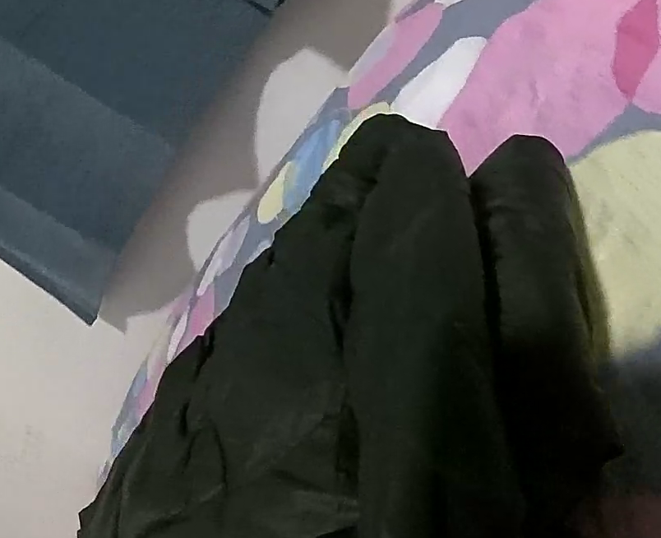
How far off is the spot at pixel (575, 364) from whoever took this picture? Its depth is about 10.8 cm.
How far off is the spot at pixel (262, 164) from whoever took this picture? Its depth is about 81.8 cm.
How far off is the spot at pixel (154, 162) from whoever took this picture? Its depth is about 70.8 cm.
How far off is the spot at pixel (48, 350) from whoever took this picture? Its depth is about 103.3 cm.
